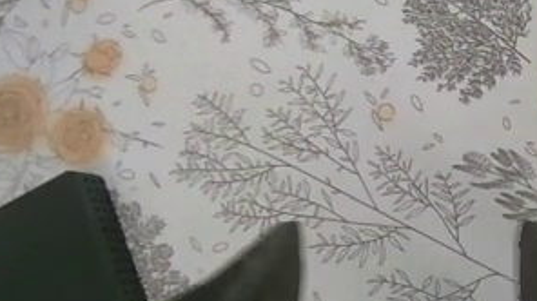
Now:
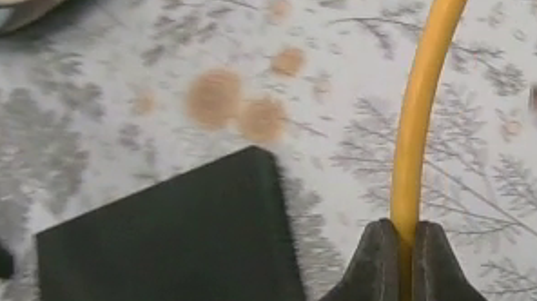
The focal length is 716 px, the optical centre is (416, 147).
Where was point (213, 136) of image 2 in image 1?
[19, 162]
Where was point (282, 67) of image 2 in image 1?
[95, 66]
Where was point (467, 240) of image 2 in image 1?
[348, 253]
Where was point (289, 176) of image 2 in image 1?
[123, 201]
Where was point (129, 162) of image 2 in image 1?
out of view
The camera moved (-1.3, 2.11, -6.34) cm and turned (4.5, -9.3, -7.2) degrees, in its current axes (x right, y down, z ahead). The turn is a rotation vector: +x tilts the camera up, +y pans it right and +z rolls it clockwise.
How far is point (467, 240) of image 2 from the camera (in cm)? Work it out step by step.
In image 1: (348, 253)
Lens distortion: small
Without the rotation = (348, 253) rotated by (-4.5, 9.3, 7.2) degrees = (448, 309)
Disparity in y = 309 − 240 = 69 px
Pixels from centre = 309 − 147 = 162 px
Depth = (focal length × move down − pixels from centre × move ahead) / disparity = (716 × 2.11 − 162 × (-6.34)) / 69 = (1510.76 − (-1027.08)) / 69 = 2537.84 / 69 = 36.8 cm
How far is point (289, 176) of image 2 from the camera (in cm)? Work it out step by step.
In image 1: (123, 201)
Lens distortion: small
Without the rotation = (123, 201) rotated by (-4.5, 9.3, 7.2) degrees = (242, 225)
Disparity in y = 225 − 176 = 49 px
Pixels from centre = 225 − 147 = 78 px
Depth = (focal length × move down − pixels from centre × move ahead) / disparity = (716 × 2.11 − 78 × (-6.34)) / 49 = (1510.76 − (-494.52)) / 49 = 2005.28 / 49 = 40.9 cm
